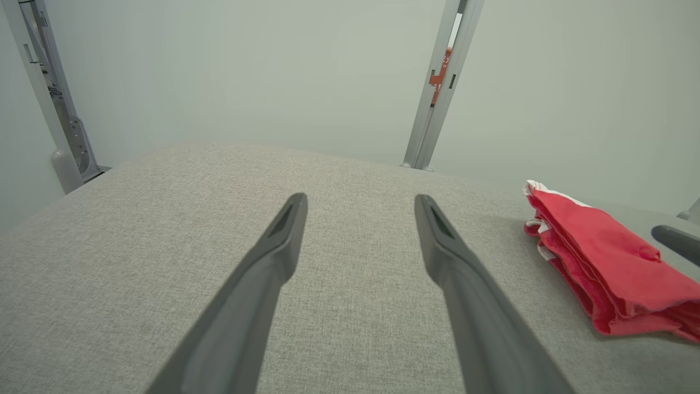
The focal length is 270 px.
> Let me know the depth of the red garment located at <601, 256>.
about 23.7 centimeters
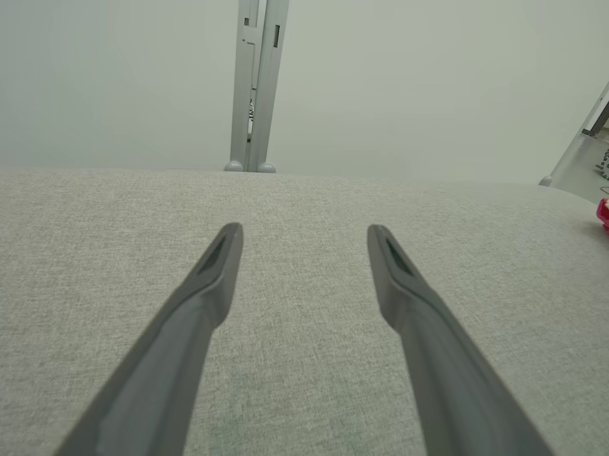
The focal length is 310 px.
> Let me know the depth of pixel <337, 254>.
about 23.5 centimeters
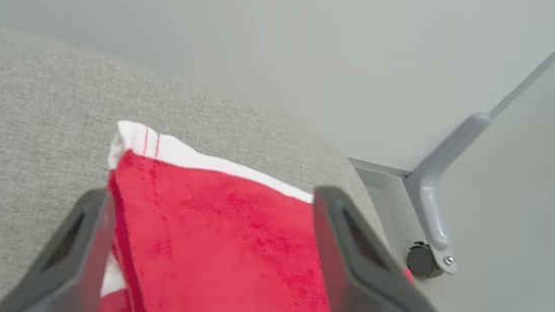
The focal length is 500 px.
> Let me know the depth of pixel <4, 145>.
about 24.6 centimeters
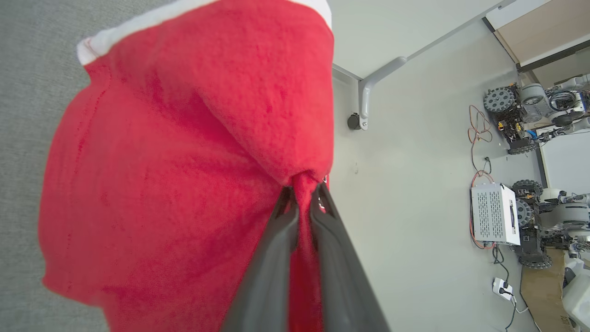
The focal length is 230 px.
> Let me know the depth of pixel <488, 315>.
about 133.2 centimeters
